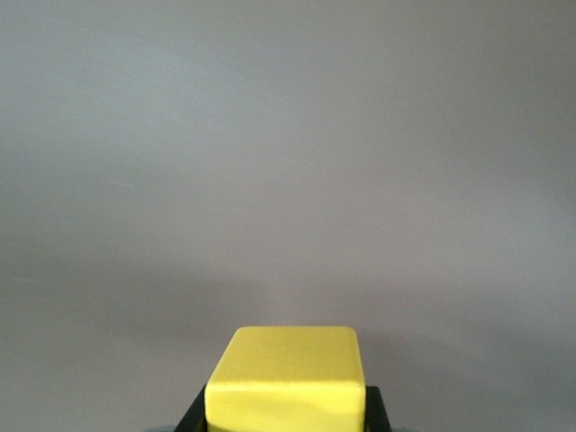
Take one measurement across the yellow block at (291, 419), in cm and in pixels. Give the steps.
Physical span ~ 5.1 cm
Edge pixels: (206, 419), (363, 419)
Span in the image = 363 - 206 = 157 px
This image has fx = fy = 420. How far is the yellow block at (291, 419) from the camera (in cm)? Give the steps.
Distance = focal length * physical span / span in the image = 420 * 5.1 / 157 = 13.6 cm
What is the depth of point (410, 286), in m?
0.268
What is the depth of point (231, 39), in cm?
25.1
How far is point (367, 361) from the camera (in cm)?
27.7
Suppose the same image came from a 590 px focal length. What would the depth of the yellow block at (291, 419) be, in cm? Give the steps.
Distance = focal length * physical span / span in the image = 590 * 5.1 / 157 = 19.2 cm
